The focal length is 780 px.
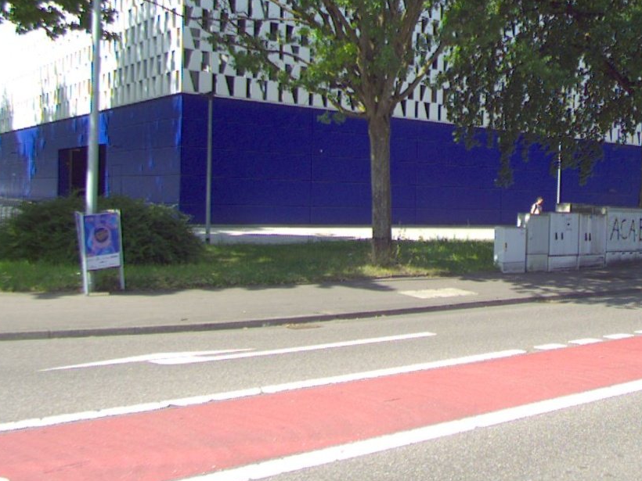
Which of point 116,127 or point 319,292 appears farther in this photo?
point 116,127

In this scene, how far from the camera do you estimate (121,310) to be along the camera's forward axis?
11.4m

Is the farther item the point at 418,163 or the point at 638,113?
the point at 418,163

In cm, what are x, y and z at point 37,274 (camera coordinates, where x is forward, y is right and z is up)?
(1415, -482, -56)

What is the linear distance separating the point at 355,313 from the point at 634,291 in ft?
24.3

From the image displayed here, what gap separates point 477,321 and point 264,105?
2136 cm

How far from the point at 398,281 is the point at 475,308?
9.34 feet

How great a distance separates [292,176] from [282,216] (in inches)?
63.1

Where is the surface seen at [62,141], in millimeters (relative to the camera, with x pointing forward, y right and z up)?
(41851, -13162, 4901)

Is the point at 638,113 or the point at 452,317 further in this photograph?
the point at 638,113

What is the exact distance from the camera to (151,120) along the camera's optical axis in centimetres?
3163

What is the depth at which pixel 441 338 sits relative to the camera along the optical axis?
9778 millimetres

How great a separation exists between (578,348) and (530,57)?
398 inches

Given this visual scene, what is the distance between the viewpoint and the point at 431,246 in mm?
22984

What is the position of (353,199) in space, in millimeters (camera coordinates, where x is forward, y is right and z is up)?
(33724, 1448, 1688)

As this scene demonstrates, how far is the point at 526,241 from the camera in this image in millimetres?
18666

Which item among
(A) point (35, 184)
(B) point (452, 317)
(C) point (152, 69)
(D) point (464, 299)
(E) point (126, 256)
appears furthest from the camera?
(A) point (35, 184)

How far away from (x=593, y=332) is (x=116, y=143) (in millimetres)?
28396

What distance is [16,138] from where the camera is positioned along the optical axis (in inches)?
1956

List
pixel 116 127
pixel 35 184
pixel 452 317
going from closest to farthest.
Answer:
pixel 452 317
pixel 116 127
pixel 35 184

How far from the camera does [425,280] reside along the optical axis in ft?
52.5

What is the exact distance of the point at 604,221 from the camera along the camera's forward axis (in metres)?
20.2

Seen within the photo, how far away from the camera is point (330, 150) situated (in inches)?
1298
